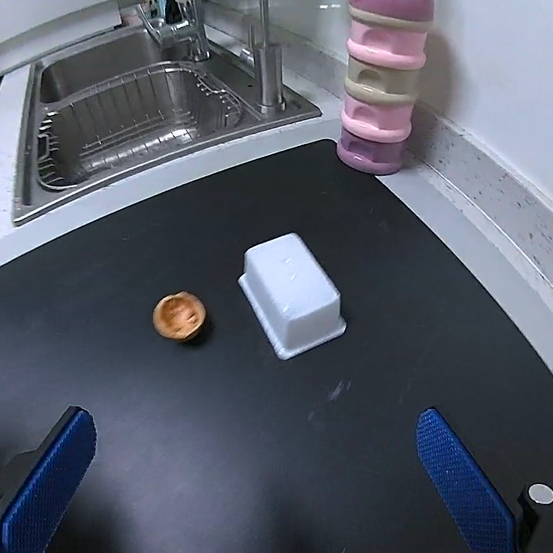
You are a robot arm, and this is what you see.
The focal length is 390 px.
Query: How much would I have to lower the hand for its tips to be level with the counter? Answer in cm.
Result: 11.5 cm.
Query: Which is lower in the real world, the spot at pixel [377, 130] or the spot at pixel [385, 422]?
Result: The spot at pixel [385, 422].
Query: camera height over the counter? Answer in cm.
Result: 24.2 cm.
